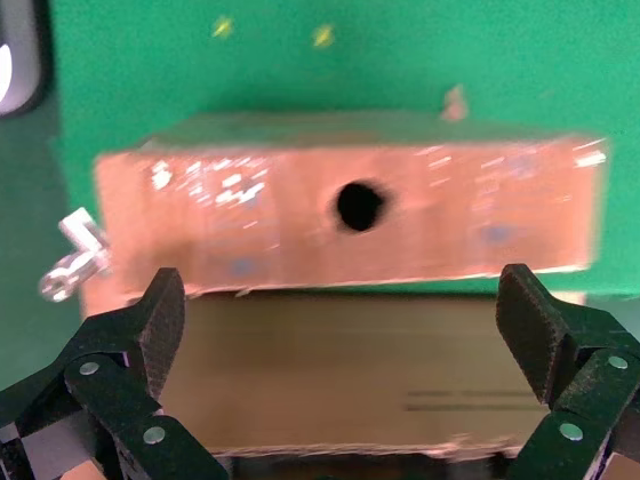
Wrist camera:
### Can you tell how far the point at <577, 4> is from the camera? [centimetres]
Somewhere near 37.7 cm.

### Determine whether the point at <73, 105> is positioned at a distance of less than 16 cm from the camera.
no

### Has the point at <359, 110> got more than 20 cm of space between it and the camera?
yes

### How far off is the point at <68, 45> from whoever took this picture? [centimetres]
I'd say 37.1 cm.

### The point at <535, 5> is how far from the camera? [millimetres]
Looks like 376 mm.

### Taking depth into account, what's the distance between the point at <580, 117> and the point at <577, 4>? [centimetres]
Roughly 8.3 cm in a straight line.

